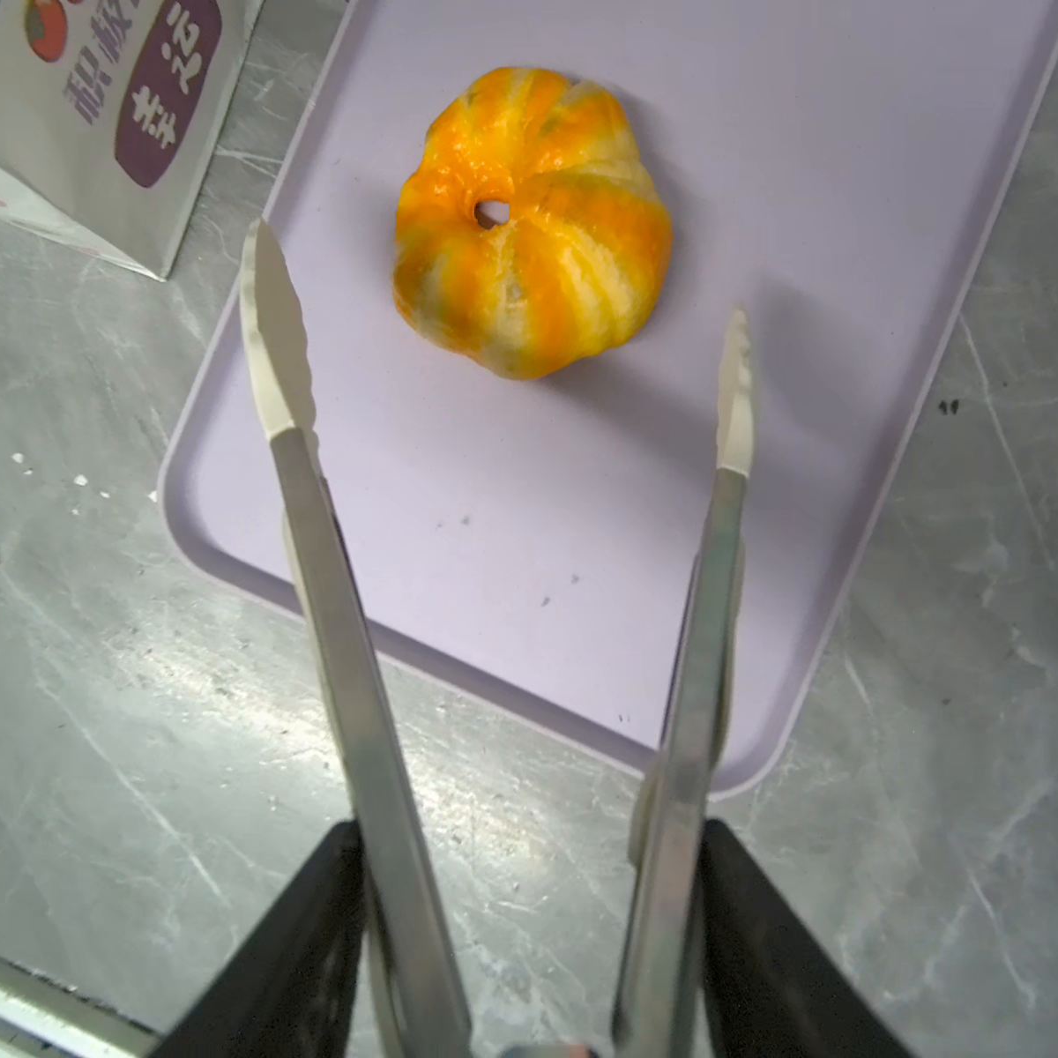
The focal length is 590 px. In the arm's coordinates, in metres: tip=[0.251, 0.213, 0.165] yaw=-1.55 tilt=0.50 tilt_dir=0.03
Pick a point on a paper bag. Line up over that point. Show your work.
Paper bag: at (40, 108)
Spot straight below the gripper: (520, 655)
Gap right in the image ≈ -0.136 m
Gap up in the image ≈ 0.161 m
Image right, in the arm's axes = (cos(yaw), sin(yaw)) = (cos(-1.55), sin(-1.55)) = (0.021, -1.000)
Image up, in the arm's axes = (-sin(yaw), cos(yaw)) = (1.000, 0.021)
Move = gap right × image right + gap up × image up = -0.136 × (0.021, -1.000) + 0.161 × (1.000, 0.021) = (0.158, 0.139) m
Target = tip + move = (0.251, 0.213) + (0.158, 0.139) = (0.409, 0.352) m
Distance to move = √(0.158² + 0.139²) = 0.210 m
Already lined up (within 0.02 m)? 0.210 ≥ 0.02, so no
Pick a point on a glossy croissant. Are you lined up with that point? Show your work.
Glossy croissant: at (534, 292)
Spot straight below the gripper: (520, 655)
Gap right in the image ≈ 0.006 m
Gap up in the image ≈ 0.126 m
Image right, in the arm's axes = (cos(yaw), sin(yaw)) = (cos(-1.55), sin(-1.55)) = (0.021, -1.000)
Image up, in the arm's axes = (-sin(yaw), cos(yaw)) = (1.000, 0.021)
Move = gap right × image right + gap up × image up = 0.006 × (0.021, -1.000) + 0.126 × (1.000, 0.021) = (0.126, -0.003) m
Target = tip + move = (0.251, 0.213) + (0.126, -0.003) = (0.377, 0.210) m
Distance to move = √(0.126² + (-0.003)²) = 0.126 m
Lined up (within 0.02 m)? 0.126 ≥ 0.02, so no
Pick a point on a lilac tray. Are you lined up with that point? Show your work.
Lilac tray: at (829, 122)
Spot straight below the gripper: (520, 655)
Gap right in the image ≈ 0.130 m
Gap up in the image ≈ 0.208 m
Image right, in the arm's axes = (cos(yaw), sin(yaw)) = (cos(-1.55), sin(-1.55)) = (0.021, -1.000)
Image up, in the arm's axes = (-sin(yaw), cos(yaw)) = (1.000, 0.021)
Move = gap right × image right + gap up × image up = 0.130 × (0.021, -1.000) + 0.208 × (1.000, 0.021) = (0.211, -0.126) m
Target = tip + move = (0.251, 0.213) + (0.211, -0.126) = (0.462, 0.087) m
Distance to move = √(0.211² + (-0.126)²) = 0.246 m
Lined up (within 0.02 m)? 0.246 ≥ 0.02, so no
